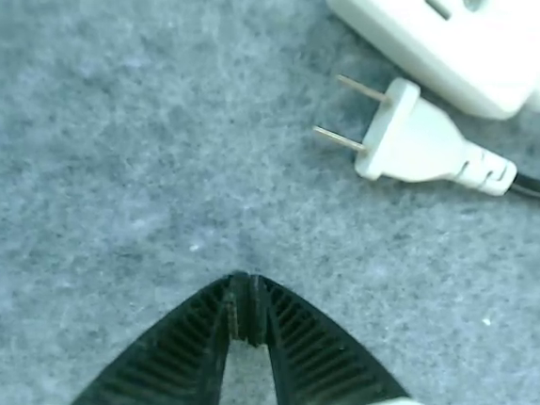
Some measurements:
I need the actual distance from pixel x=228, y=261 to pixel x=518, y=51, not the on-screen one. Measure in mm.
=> roughly 86 mm
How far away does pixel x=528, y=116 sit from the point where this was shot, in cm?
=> roughly 10.9 cm
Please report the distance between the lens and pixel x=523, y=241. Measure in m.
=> roughly 0.118 m
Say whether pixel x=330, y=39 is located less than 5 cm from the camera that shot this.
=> no
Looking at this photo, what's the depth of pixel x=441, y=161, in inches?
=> roughly 4.0 in
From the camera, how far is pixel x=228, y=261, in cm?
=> roughly 11.9 cm
